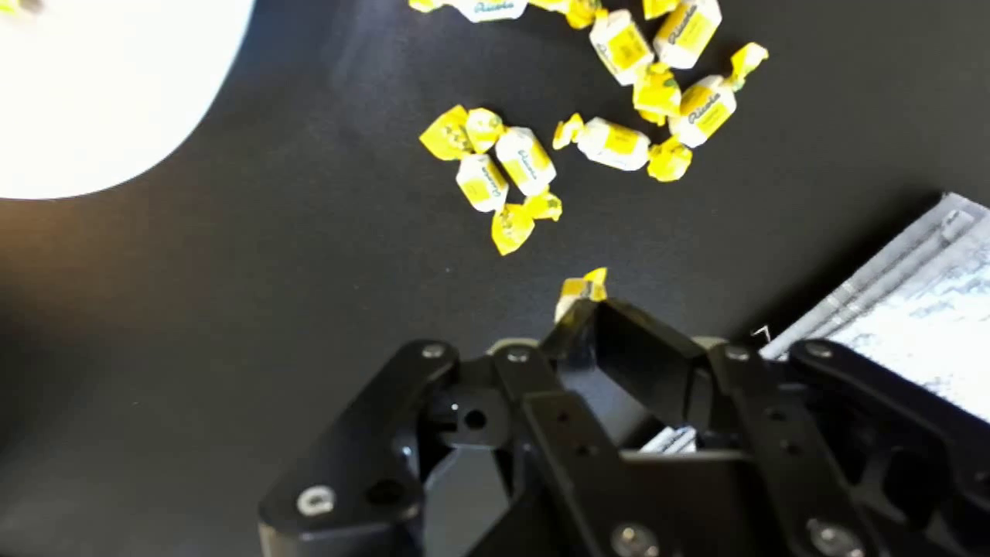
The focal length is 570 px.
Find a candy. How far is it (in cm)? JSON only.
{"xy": [620, 45], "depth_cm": 20.1}
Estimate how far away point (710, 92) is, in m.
0.21
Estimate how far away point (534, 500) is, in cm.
8.8
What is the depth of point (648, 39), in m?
0.21
